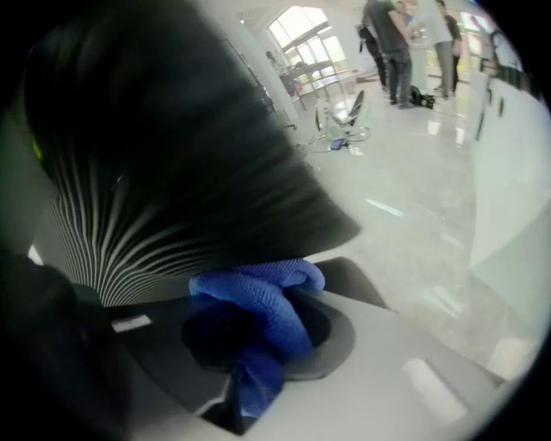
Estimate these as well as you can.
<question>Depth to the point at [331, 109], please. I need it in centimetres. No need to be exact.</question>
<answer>About 87 cm</answer>
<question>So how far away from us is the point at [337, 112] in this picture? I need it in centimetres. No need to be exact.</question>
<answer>About 87 cm</answer>
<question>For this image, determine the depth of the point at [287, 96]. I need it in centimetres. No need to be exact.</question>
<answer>About 191 cm</answer>
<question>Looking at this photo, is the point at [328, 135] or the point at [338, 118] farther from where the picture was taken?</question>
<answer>The point at [328, 135]</answer>
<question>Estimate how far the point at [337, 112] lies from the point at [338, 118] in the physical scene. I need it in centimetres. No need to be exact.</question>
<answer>About 5 cm</answer>
